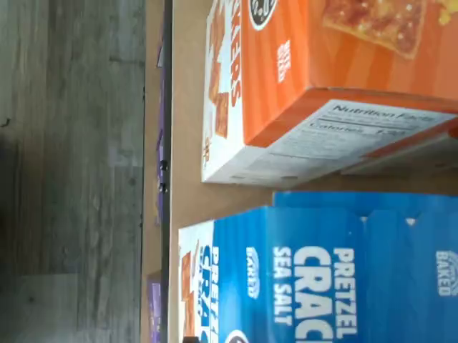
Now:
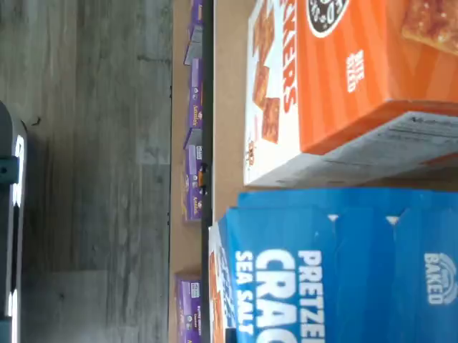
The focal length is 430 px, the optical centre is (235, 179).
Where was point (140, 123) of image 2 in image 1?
[113, 125]
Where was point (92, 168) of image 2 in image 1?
[63, 170]
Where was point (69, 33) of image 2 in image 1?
[40, 33]
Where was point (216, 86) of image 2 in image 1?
[174, 82]
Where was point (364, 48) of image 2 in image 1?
[291, 38]
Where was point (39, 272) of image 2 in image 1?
[8, 276]
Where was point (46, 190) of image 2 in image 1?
[14, 192]
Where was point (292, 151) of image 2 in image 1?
[238, 144]
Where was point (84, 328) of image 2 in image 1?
[54, 332]
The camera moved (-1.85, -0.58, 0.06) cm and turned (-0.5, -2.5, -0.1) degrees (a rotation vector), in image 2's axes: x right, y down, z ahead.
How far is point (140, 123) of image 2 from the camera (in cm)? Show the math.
Match in image 1: (113, 125)
Lens distortion: small
Corrected for the turn = (113, 125) rotated by (0.5, 2.5, 0.1) degrees = (133, 122)
Parallax in x = 133 - 140 = -7 px, too small to triangulate
Depth ≈ 105.2 cm
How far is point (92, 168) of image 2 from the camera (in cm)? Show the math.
Match in image 1: (63, 170)
Lens distortion: small
Corrected for the turn = (63, 170) rotated by (0.5, 2.5, 0.1) degrees = (84, 166)
Parallax in x = 84 - 92 = -8 px, too small to triangulate
Depth ≈ 101.4 cm
